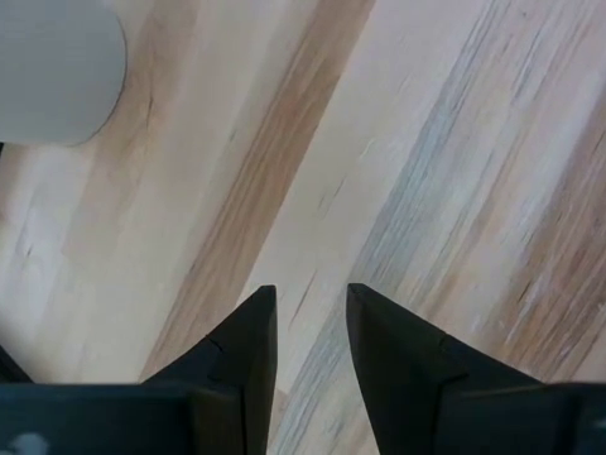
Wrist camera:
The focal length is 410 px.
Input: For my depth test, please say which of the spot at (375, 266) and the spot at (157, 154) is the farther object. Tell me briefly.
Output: The spot at (157, 154) is the farther one.
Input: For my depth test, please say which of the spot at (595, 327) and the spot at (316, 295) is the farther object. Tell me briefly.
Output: The spot at (316, 295) is the farther one.
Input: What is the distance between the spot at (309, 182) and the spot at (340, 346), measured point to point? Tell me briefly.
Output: They're about 7.5 cm apart.
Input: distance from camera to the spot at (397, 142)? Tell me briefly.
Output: Somewhere near 17.7 cm.
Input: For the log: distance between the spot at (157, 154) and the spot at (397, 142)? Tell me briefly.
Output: Approximately 13.3 cm.
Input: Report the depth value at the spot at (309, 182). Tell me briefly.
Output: The camera is 19.1 cm from the spot at (309, 182).
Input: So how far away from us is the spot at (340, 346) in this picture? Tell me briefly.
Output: About 18.3 cm.
